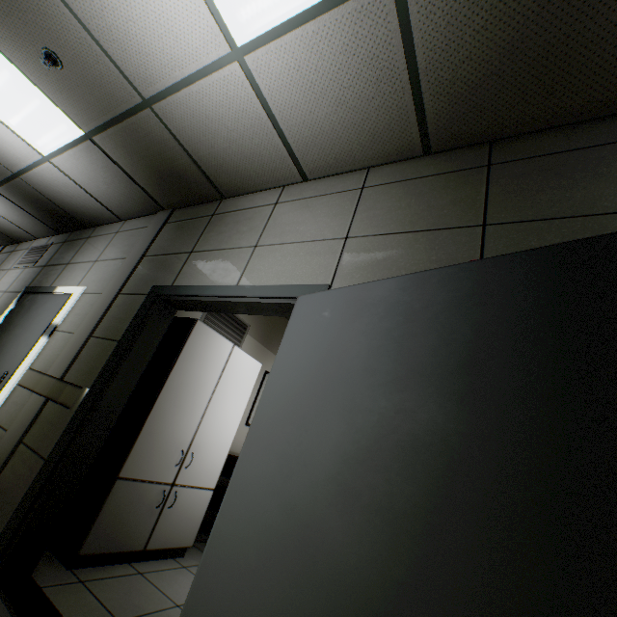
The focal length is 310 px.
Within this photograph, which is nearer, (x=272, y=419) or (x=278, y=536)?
(x=278, y=536)

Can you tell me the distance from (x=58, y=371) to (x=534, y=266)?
3.62 metres

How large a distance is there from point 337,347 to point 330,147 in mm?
1665

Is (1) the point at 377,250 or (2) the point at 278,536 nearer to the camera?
(2) the point at 278,536

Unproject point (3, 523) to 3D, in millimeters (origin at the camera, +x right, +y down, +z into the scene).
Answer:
(-2109, 1490, 2133)

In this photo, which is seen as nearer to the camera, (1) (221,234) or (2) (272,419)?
(2) (272,419)

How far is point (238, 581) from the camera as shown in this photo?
1128 mm

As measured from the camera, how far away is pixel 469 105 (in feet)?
5.95

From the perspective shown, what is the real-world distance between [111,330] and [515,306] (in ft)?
10.3

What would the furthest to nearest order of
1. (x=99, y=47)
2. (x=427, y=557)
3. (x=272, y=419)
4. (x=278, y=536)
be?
(x=99, y=47), (x=272, y=419), (x=278, y=536), (x=427, y=557)

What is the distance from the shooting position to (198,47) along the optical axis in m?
1.99

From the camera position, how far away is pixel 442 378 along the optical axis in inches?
39.8

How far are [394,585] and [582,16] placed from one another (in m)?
2.34

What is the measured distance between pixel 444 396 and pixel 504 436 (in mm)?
190

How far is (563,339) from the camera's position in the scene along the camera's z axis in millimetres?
841

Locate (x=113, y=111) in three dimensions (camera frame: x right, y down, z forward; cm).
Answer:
(-167, -169, 265)

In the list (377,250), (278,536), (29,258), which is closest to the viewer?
(278,536)

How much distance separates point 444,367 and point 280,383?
82 cm

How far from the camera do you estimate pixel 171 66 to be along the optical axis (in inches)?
84.5

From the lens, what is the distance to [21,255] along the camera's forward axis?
5.79 metres

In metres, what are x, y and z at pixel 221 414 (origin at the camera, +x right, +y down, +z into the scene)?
(-0.97, 1.18, 3.44)

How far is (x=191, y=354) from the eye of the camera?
3.08 m

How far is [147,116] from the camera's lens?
102 inches
